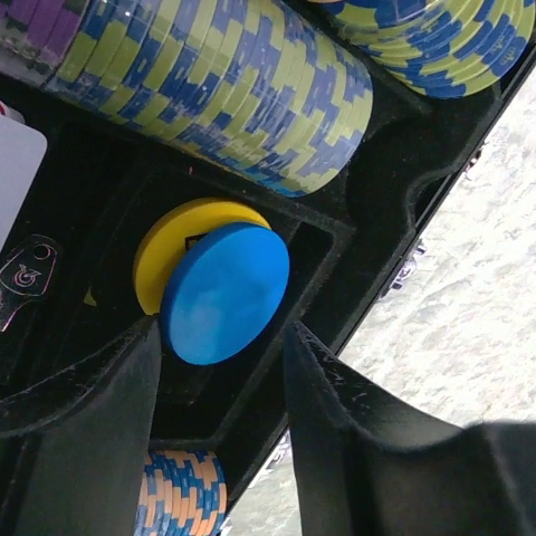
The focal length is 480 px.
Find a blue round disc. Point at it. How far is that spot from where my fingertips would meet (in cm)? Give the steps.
Where the fingertips would meet: pixel (222, 327), depth: about 14.9 cm
Blue round disc: pixel (228, 279), depth: about 14.7 cm
Ahead = object depth - fingertip depth = 14.7 - 14.9 = -0.2 cm
Right of the fingertips: about 0.2 cm
Down from the fingertips: about -1.5 cm
Straight-line distance = sqrt(ahead^2 + right^2 + down^2) = sqrt((-0.2)^2 + 0.2^2 + (-1.5)^2) = 1.5 cm
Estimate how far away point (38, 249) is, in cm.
13.4
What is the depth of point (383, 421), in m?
0.07
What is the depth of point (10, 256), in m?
0.13
